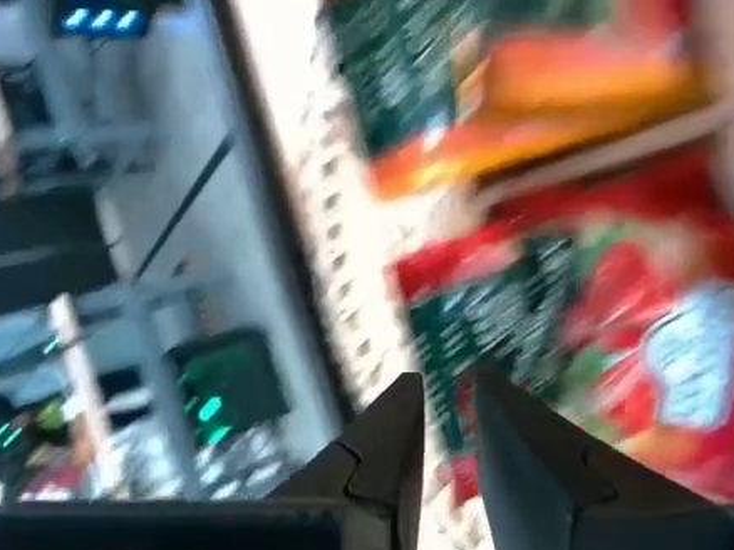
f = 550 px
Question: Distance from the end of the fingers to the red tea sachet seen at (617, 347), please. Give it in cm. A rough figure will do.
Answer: 4 centimeters in a straight line.

